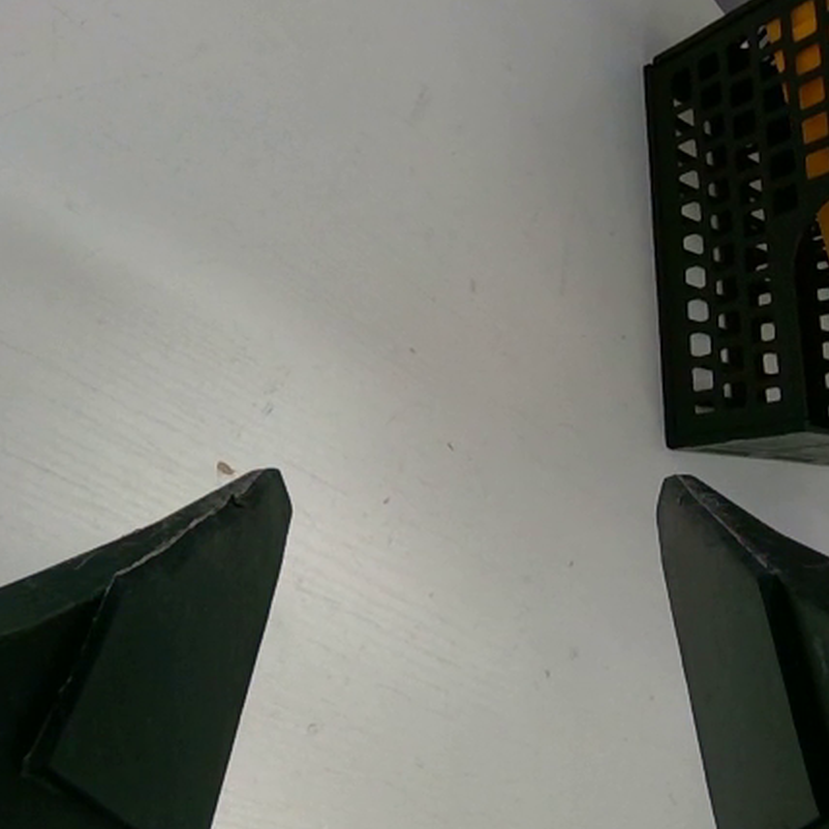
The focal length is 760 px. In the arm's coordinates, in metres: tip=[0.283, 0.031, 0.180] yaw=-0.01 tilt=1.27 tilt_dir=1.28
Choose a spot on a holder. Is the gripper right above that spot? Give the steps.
Holder: at (766, 262)
Spot straight below the gripper: (177, 544)
Offset right in the image ≈ 0.300 m
Offset up in the image ≈ 0.180 m
Image right, in the arm's axes = (cos(yaw), sin(yaw)) = (cos(-0.01), sin(-0.01)) = (1.000, -0.010)
Image up, in the arm's axes = (-sin(yaw), cos(yaw)) = (0.010, 1.000)
Move = offset right × image right + offset up × image up = 0.300 × (1.000, -0.010) + 0.180 × (0.010, 1.000) = (0.302, 0.177) m
Target = tip + move = (0.283, 0.031) + (0.302, 0.177) = (0.585, 0.208) m
Distance to move = √(0.302² + 0.177²) = 0.350 m
Lined up (within 0.02 m)? 0.350 ≥ 0.02, so no
